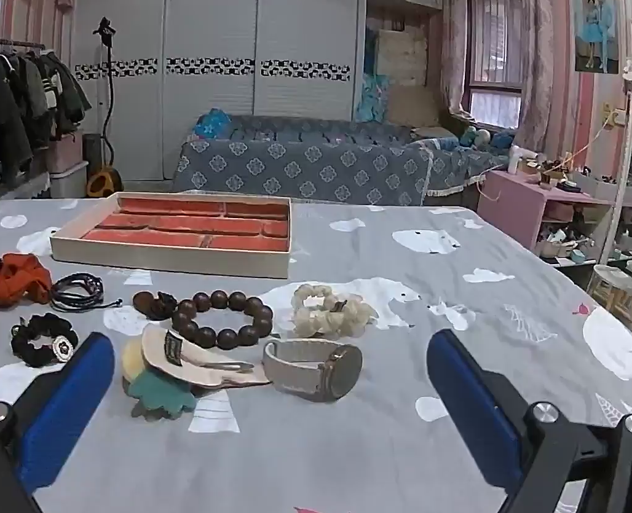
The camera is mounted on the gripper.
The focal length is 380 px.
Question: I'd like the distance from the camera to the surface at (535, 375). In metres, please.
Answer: 0.30

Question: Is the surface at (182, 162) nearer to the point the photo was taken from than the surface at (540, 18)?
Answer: Yes.

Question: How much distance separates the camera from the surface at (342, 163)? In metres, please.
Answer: 1.83

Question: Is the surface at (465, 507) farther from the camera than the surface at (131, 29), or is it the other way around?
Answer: surface at (131, 29)

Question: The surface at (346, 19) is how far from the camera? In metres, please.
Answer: 3.26

